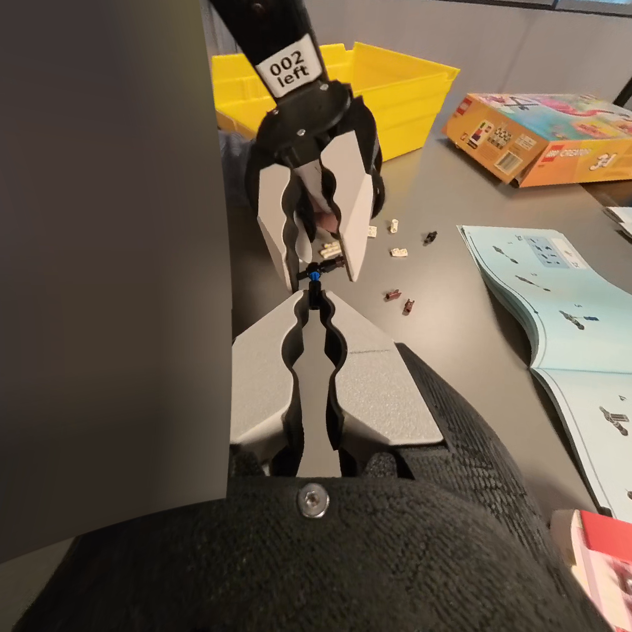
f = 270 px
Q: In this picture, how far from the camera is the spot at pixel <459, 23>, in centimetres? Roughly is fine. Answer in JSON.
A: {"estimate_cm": 206}
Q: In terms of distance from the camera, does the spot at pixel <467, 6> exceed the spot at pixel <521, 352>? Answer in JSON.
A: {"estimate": true}
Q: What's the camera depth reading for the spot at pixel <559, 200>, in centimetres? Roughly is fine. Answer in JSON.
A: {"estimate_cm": 38}
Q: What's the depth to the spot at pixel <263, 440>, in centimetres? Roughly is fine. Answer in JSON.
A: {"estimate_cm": 7}
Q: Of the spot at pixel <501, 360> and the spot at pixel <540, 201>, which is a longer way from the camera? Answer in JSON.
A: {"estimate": "spot at pixel <540, 201>"}
